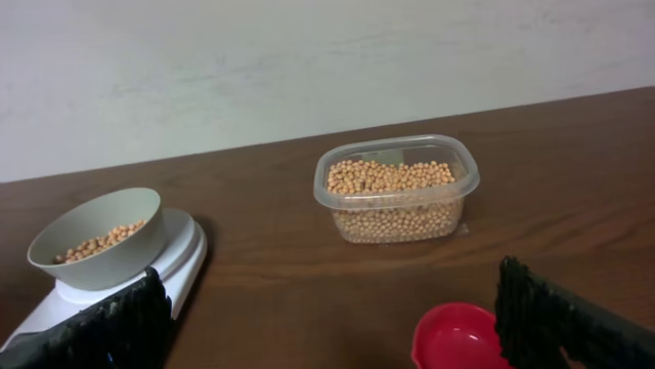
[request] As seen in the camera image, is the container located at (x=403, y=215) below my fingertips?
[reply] no
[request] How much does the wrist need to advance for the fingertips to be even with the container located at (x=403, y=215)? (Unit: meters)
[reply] 0.208 m
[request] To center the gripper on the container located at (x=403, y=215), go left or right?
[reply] right
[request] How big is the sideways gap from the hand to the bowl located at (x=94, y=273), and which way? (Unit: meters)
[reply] left: 0.202 m
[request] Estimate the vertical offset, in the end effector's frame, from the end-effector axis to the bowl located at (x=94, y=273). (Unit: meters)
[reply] down: 0.120 m
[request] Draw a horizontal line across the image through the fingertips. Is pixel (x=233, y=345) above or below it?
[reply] below
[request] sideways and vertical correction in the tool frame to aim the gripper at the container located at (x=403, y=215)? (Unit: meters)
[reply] right: 0.075 m and down: 0.091 m
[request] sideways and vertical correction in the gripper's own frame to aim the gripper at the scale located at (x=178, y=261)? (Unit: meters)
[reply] left: 0.150 m and down: 0.142 m
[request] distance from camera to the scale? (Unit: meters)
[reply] 0.337 m
